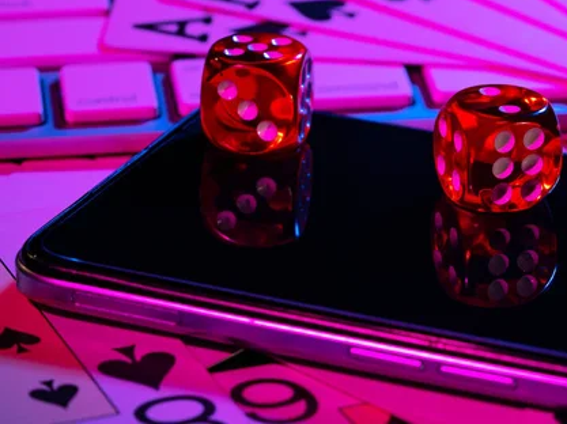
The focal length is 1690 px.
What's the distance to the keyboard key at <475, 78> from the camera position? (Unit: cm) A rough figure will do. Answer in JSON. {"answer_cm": 32}
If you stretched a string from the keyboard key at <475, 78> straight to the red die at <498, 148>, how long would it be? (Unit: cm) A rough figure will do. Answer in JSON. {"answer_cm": 6}
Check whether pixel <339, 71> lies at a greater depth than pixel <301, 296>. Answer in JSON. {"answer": true}
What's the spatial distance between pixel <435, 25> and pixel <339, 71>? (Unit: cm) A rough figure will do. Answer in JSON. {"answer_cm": 3}
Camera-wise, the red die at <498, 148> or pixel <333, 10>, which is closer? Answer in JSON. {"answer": "red die at <498, 148>"}
